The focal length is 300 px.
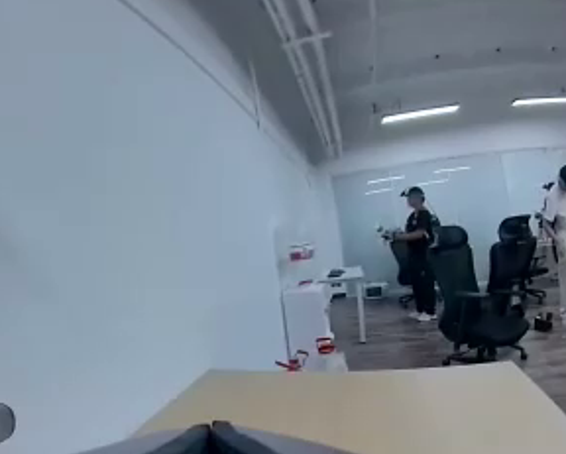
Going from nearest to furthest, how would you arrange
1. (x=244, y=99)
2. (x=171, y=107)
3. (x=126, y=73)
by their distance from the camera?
1. (x=126, y=73)
2. (x=171, y=107)
3. (x=244, y=99)

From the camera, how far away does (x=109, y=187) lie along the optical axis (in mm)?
665

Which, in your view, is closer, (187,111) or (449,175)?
(187,111)

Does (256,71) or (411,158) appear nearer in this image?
(256,71)

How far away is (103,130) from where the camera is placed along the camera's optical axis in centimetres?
67.3

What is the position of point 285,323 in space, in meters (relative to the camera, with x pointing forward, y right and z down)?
(1.972, 0.034, 0.654)

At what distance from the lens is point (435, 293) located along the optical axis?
345.1 centimetres

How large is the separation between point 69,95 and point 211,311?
33.02 inches

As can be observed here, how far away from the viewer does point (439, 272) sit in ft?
6.653

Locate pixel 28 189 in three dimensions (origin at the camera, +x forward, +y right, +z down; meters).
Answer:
(0.441, -0.476, -0.090)

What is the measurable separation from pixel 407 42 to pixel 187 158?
3.751m

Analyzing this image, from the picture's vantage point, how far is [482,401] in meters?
0.577

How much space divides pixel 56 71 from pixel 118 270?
0.510 m

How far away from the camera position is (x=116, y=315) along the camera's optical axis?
0.607m

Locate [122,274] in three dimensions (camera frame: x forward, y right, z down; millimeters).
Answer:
(658, -395, 111)

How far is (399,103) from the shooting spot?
450.4 cm

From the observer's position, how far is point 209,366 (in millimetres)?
969

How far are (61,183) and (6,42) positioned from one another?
13.30 inches

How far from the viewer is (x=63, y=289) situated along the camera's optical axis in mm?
481

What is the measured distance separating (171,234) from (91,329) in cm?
43.0

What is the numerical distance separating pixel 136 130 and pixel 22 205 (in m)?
0.460

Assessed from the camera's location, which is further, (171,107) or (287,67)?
(287,67)

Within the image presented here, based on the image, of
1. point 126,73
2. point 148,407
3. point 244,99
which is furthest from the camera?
point 244,99
